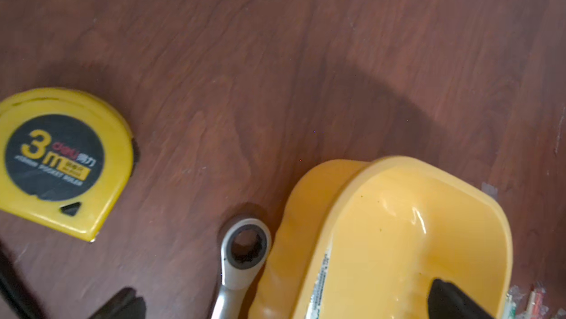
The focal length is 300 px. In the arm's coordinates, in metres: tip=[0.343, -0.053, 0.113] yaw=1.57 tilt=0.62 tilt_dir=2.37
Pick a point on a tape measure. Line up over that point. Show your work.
Tape measure: pixel (48, 158)
Going straight down, the gripper lands at: (219, 201)
Error right in the image ≈ -0.077 m
Error up in the image ≈ 0.035 m
Image right, in the arm's axes = (cos(yaw), sin(yaw)) = (cos(1.57), sin(1.57)) = (0.001, 1.000)
Image up, in the arm's axes = (-sin(yaw), cos(yaw)) = (-1.000, 0.001)
Move = error right · image right + error up · image up = -0.077 · (0.001, 1.000) + 0.035 · (-1.000, 0.001) = (-0.035, -0.077) m
New position = tip + move = (0.343, -0.053) + (-0.035, -0.077) = (0.308, -0.130) m
Distance to move = √((-0.035)² + (-0.077)²) = 0.085 m
Lined up already (within 0.02 m)? 0.085 ≥ 0.02, so no
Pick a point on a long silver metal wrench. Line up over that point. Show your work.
Long silver metal wrench: pixel (243, 257)
Going straight down, the gripper lands at: (219, 201)
Error right in the image ≈ 0.014 m
Error up in the image ≈ -0.034 m
Image right, in the arm's axes = (cos(yaw), sin(yaw)) = (cos(1.57), sin(1.57)) = (0.001, 1.000)
Image up, in the arm's axes = (-sin(yaw), cos(yaw)) = (-1.000, 0.001)
Move = error right · image right + error up · image up = 0.014 · (0.001, 1.000) + (-0.034) · (-1.000, 0.001) = (0.034, 0.014) m
New position = tip + move = (0.343, -0.053) + (0.034, 0.014) = (0.377, -0.039) m
Distance to move = √(0.034² + 0.014²) = 0.037 m
Lined up already (within 0.02 m)? 0.037 ≥ 0.02, so no
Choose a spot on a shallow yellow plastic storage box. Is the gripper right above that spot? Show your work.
Shallow yellow plastic storage box: pixel (409, 228)
Going straight down, the gripper lands at: (219, 201)
Error right in the image ≈ 0.155 m
Error up in the image ≈ -0.041 m
Image right, in the arm's axes = (cos(yaw), sin(yaw)) = (cos(1.57), sin(1.57)) = (0.001, 1.000)
Image up, in the arm's axes = (-sin(yaw), cos(yaw)) = (-1.000, 0.001)
Move = error right · image right + error up · image up = 0.155 · (0.001, 1.000) + (-0.041) · (-1.000, 0.001) = (0.041, 0.155) m
New position = tip + move = (0.343, -0.053) + (0.041, 0.155) = (0.384, 0.102) m
Distance to move = √(0.041² + 0.155²) = 0.160 m
Lined up (within 0.02 m)? 0.160 ≥ 0.02, so no
